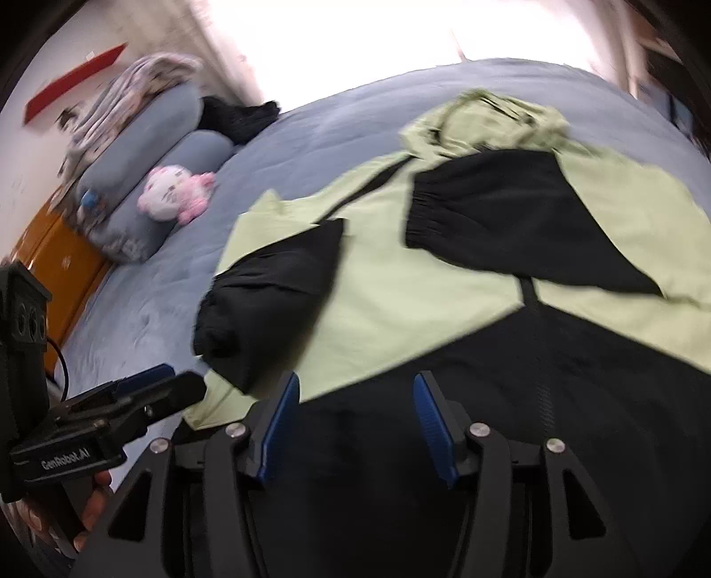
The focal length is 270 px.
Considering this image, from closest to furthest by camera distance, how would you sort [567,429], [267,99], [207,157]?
[567,429], [207,157], [267,99]

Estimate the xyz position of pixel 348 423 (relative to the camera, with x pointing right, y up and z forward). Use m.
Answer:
(-0.004, -0.076, 0.161)

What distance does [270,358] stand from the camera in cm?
19.9

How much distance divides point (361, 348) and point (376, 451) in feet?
0.25

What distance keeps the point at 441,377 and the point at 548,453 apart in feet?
0.34

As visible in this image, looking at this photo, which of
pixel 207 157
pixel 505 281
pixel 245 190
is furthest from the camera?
pixel 207 157

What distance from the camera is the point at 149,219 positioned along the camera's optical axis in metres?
0.58

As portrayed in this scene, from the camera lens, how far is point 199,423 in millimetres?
199

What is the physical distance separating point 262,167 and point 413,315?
23.02 inches

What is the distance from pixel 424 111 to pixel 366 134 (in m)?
0.13

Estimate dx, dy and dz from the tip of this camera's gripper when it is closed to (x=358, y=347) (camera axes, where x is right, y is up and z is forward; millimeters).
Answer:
(2, 5, 67)

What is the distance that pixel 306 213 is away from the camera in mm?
352

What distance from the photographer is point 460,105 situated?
0.36m

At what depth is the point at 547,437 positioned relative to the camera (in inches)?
4.22

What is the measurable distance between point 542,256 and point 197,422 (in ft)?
1.08

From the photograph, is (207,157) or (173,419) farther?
(207,157)

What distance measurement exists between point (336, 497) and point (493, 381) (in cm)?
11.9

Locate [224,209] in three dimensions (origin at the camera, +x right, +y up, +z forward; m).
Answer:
(-0.293, 0.215, 0.531)

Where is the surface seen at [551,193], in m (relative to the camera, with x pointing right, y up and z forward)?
(0.197, 0.112, 0.200)

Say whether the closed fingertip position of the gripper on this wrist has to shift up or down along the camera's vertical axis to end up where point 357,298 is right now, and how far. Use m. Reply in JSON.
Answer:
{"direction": "up", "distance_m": 0.042}

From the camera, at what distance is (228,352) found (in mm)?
197

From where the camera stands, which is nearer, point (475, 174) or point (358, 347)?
point (358, 347)

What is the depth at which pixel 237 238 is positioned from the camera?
0.34 m

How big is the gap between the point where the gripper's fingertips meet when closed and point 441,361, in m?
0.07

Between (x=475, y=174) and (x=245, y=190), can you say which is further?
(x=245, y=190)

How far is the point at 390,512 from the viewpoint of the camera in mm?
117

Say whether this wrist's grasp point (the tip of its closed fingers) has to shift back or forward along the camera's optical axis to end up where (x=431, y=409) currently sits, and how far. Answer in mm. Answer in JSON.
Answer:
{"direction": "back", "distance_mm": 40}
